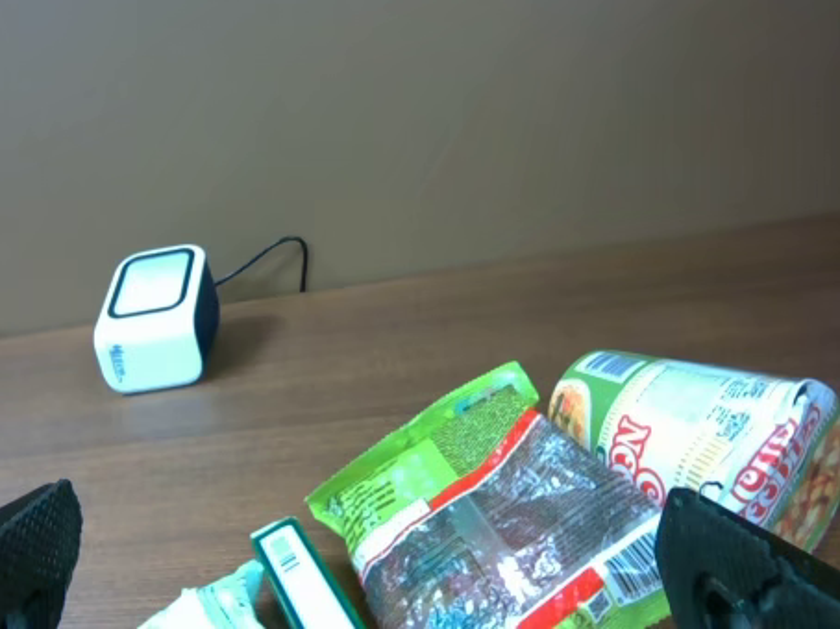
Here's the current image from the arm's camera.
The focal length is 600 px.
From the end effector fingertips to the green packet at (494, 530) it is 19 centimetres.
